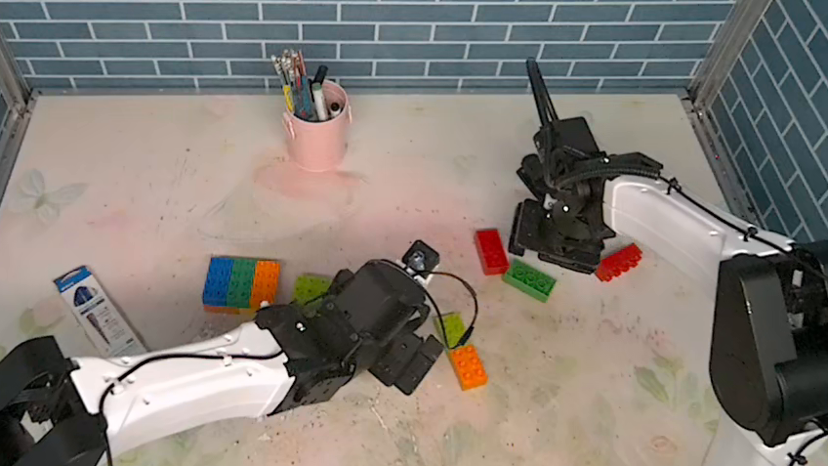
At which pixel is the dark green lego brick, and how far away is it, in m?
(244, 272), 0.969 m
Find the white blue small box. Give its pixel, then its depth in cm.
(98, 313), 95.3 cm
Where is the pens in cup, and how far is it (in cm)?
(302, 95), 103.6 cm
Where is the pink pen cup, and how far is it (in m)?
(319, 146), 1.077 m
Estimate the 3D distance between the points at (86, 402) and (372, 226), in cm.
65.3
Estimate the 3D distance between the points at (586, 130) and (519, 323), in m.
0.303
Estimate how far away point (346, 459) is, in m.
0.852
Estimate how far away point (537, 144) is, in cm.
83.5
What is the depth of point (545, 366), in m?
0.927
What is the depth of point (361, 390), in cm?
90.8
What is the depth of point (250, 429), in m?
0.876
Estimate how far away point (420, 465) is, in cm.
84.9
